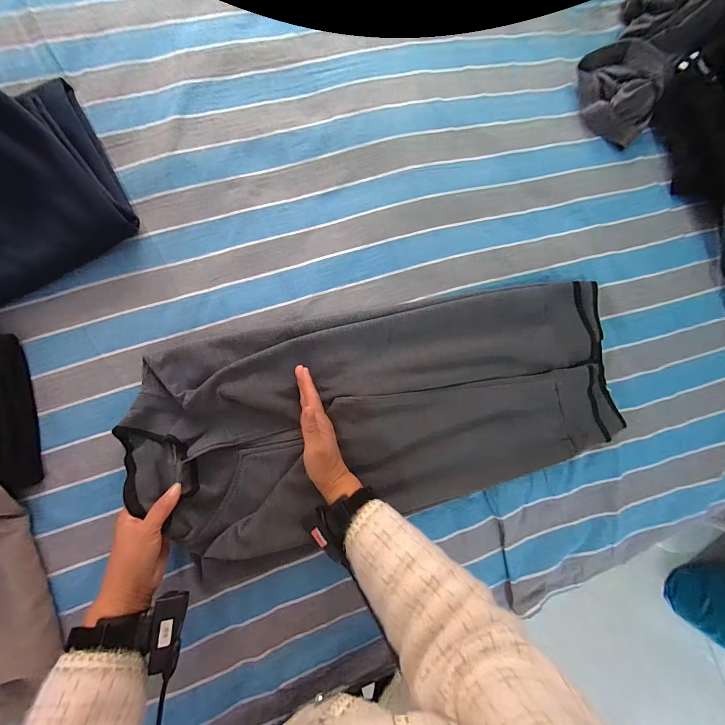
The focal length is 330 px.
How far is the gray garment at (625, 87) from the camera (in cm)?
59.0
